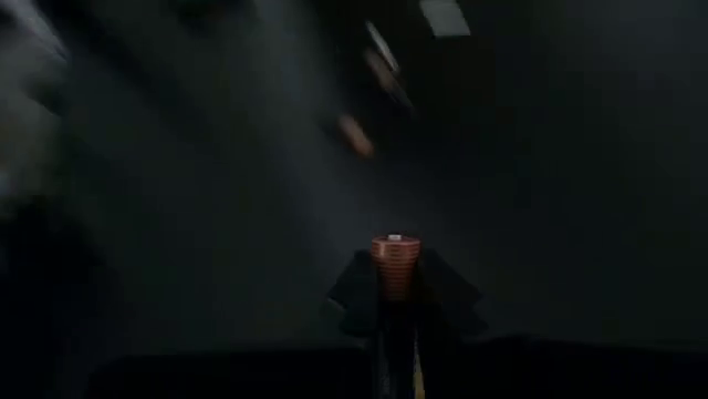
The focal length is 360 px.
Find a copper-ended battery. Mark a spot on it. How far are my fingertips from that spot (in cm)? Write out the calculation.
Where the fingertips would meet: pixel (392, 261), depth ≈ 10.9 cm
Copper-ended battery: pixel (394, 264), depth ≈ 9.2 cm
Forward = object depth - fingertip depth = 9.2 - 10.9 = -1.7 cm
Right of the fingertips ≈ -0.1 cm
Down from the fingertips ≈ -0.2 cm
Straight-line distance = √(forward² + right² + down²) = √((-1.7)² + (-0.1)² + (-0.2)²) = 1.7 cm
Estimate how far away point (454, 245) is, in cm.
25.4
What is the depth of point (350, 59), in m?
0.341
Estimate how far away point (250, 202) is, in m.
0.310
